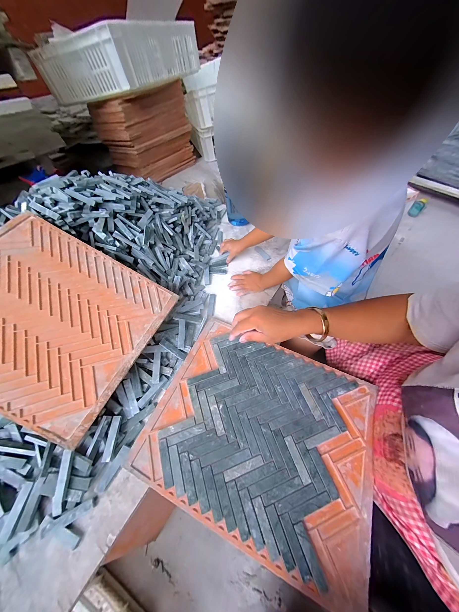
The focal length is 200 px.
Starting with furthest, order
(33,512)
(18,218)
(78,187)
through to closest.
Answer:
1. (78,187)
2. (18,218)
3. (33,512)

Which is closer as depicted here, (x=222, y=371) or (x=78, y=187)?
(x=222, y=371)

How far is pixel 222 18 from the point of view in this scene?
60.01 inches

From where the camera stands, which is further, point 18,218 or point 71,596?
point 18,218

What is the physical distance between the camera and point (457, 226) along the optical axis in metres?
1.209

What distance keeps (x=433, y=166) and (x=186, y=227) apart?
1.820 m

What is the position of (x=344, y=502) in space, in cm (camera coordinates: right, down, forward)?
(16.8, 28.7, 28.9)

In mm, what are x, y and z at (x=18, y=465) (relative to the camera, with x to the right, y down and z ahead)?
(-328, 248, 307)

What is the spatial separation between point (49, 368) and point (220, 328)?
0.306 meters

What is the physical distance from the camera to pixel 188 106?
1040 millimetres

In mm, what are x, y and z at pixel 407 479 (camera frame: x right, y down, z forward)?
(238, 233, 264)

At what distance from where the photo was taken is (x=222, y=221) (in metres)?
0.688

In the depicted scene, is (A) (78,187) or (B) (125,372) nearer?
(B) (125,372)

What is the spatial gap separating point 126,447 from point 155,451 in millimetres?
47

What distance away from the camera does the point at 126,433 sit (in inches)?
13.52

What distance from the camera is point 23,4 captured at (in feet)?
3.860

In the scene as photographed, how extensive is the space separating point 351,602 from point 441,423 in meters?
0.251

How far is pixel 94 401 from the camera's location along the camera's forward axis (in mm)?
323

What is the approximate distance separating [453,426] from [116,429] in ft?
1.465

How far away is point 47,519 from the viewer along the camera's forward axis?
0.280m

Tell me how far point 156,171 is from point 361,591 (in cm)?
130.2

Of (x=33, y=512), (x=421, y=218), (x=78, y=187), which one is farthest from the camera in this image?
(x=421, y=218)

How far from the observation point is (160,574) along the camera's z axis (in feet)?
1.745
